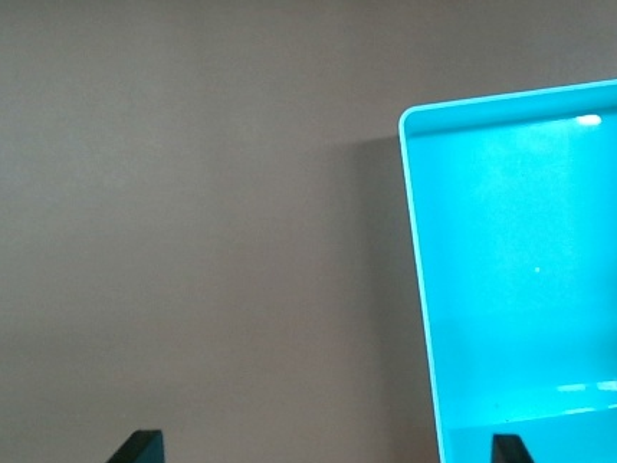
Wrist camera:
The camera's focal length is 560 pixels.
1. Depth to the spot at (x=294, y=235), please.
It's 0.547 meters away.
2. Depth to the spot at (x=380, y=79), please.
The spot at (x=380, y=79) sits about 0.528 meters away.
3. What is the distance between the camera and the spot at (x=440, y=302)?
Somewhere near 0.533 meters.
4. Camera-to-spot at (x=378, y=314) range?
Looks like 0.542 meters.
5. What is the distance between the spot at (x=179, y=39) and the spot at (x=301, y=176), measured point to point?
About 0.173 meters apart.
6. How far into the scene is the spot at (x=179, y=39), counting from the camera?
I'd estimate 0.547 meters.
